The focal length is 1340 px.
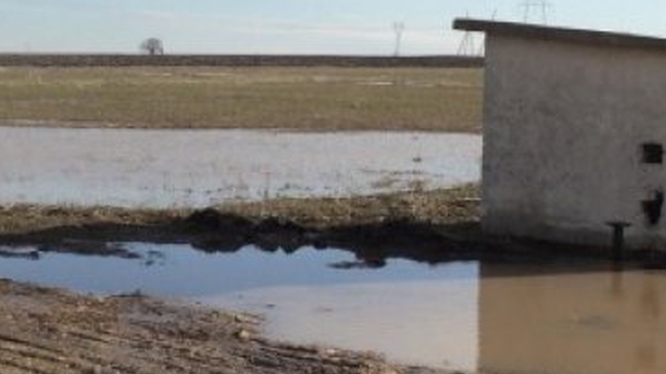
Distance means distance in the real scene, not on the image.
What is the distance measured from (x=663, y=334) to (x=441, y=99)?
167 ft

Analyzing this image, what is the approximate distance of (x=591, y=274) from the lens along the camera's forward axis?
16405mm

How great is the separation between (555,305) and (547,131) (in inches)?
170

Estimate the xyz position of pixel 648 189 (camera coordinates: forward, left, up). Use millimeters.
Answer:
(17652, -4228, -43)

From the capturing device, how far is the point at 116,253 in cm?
1771

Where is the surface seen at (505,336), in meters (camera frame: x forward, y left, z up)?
(13.05, -1.69, -1.47)

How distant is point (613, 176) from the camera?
17.9 meters

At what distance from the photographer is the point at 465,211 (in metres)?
21.2

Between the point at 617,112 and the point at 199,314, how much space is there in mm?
6984

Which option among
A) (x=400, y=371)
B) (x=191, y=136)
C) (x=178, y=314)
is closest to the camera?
(x=400, y=371)

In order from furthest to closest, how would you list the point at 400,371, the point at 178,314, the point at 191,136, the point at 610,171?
1. the point at 191,136
2. the point at 610,171
3. the point at 178,314
4. the point at 400,371

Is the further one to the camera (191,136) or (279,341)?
(191,136)

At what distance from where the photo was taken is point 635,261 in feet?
56.7

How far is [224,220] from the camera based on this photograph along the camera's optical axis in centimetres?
1971

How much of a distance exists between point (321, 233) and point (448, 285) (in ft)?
12.6

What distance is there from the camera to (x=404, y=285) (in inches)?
623

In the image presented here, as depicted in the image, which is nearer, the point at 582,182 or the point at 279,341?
the point at 279,341

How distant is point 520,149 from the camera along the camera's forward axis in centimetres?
1857

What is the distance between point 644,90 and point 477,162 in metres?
15.8

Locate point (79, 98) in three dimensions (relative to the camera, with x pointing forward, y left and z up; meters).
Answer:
(59.64, 11.03, 3.92)

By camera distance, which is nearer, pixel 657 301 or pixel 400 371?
pixel 400 371

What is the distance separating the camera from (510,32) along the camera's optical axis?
61.0 feet

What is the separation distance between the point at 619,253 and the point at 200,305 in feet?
19.6
